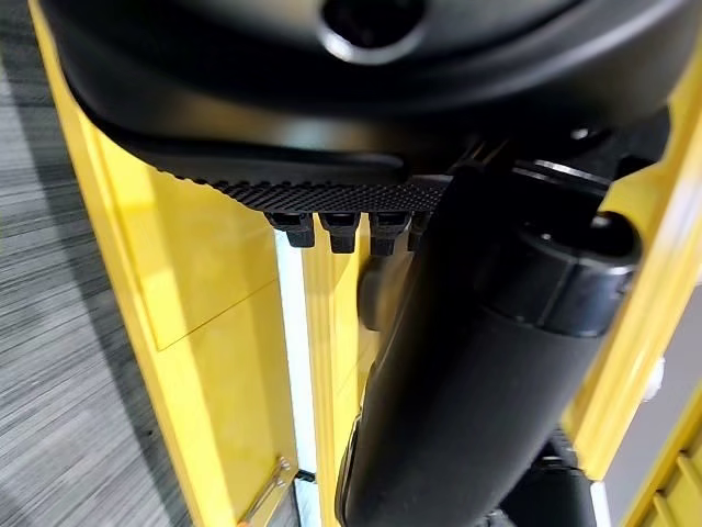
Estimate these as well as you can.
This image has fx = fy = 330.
Q1. Is the point at (370, 440) nearer the camera than the point at (158, 323), or is it the reverse? Use a full sentence.
A1. Between the point at (370, 440) and the point at (158, 323), the one closer to the camera is the point at (370, 440).

Q2. Is the point at (104, 190) further away from the camera than the point at (46, 211)? Write 1 for yes and 0 for no.
A2. 0

Q3. What's the distance from my viewpoint to the point at (85, 424)? (Unit: centimeters) Use a full sentence.
A3. From the lens, the point at (85, 424) is about 72.5 centimetres away.

Q4. Do you think the point at (30, 315) or the point at (312, 295) is closer to the camera? Use a full sentence.
A4. Between the point at (30, 315) and the point at (312, 295), the one more in the foreground is the point at (312, 295).

Q5. How far is the point at (312, 295) located from the point at (370, 440)? (Unit: centimeters) Use a full sentence.
A5. In the real scene, the point at (312, 295) and the point at (370, 440) are separated by 41.8 centimetres, point to point.

Q6. How far from the point at (104, 190) is the point at (85, 424)? (Unit: centimeters) Use a full sentence.
A6. Measured in 3D, the distance from the point at (85, 424) to the point at (104, 190) is 53.7 centimetres.

